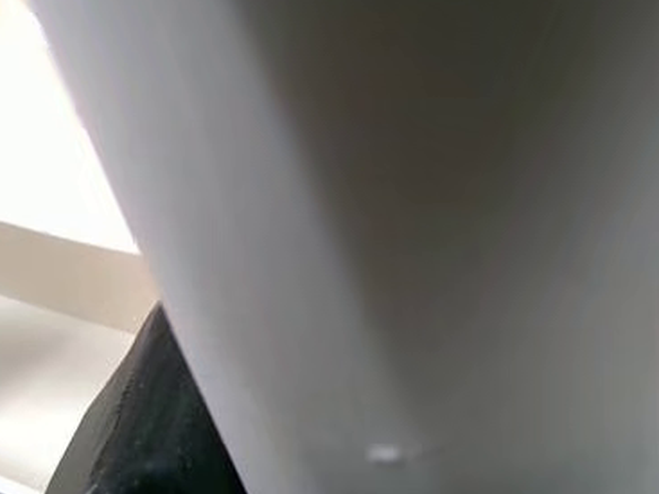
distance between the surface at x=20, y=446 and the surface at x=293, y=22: 0.167 m.
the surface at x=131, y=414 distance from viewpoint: 0.063 m.
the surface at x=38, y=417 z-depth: 0.194 m.
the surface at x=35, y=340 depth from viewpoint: 0.216 m.
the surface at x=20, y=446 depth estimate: 0.183 m.
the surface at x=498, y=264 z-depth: 0.055 m.
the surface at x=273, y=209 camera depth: 0.054 m.
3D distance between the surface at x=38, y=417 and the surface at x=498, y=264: 0.170 m.
